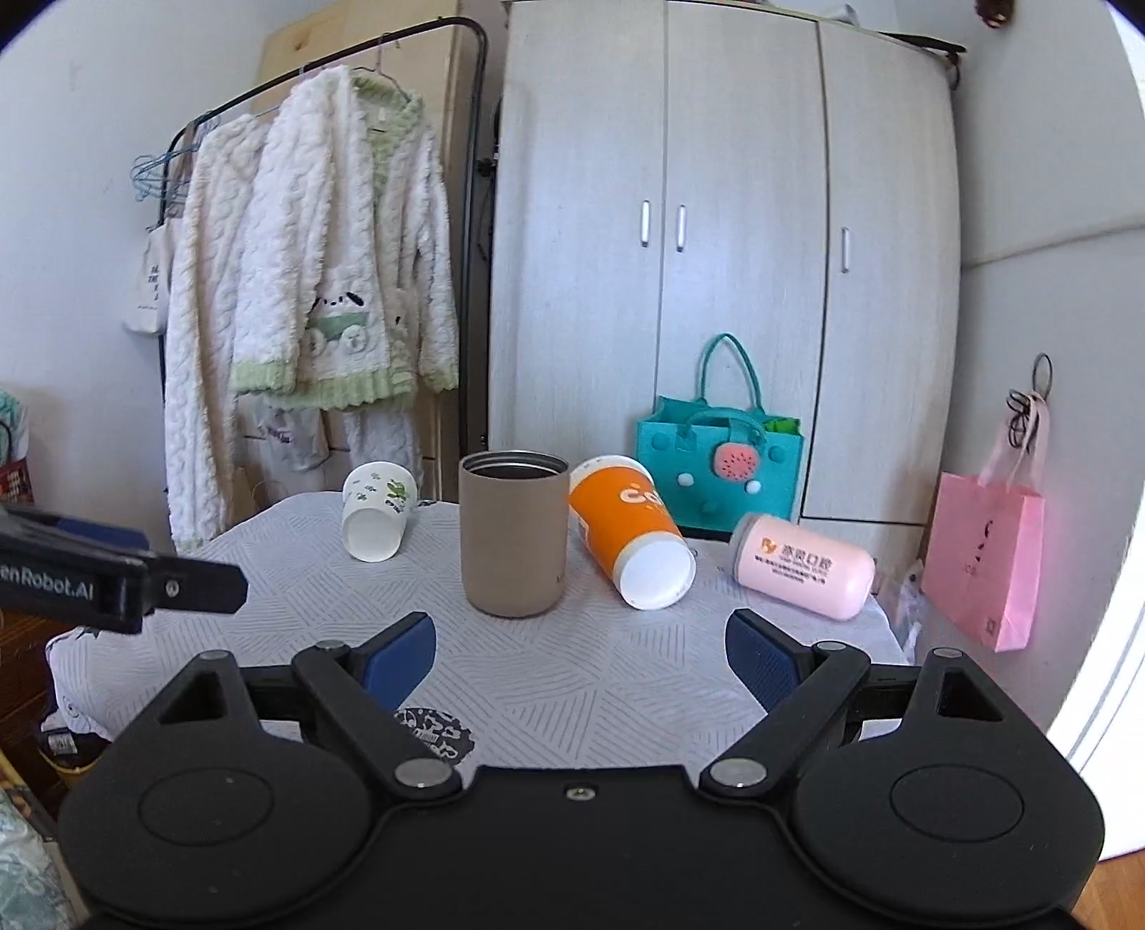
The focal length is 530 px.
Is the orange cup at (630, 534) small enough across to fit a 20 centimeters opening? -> Yes
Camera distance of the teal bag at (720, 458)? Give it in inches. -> 34.2 inches
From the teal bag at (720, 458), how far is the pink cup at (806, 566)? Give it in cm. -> 52.5 centimeters
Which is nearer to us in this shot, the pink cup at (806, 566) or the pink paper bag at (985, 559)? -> The pink cup
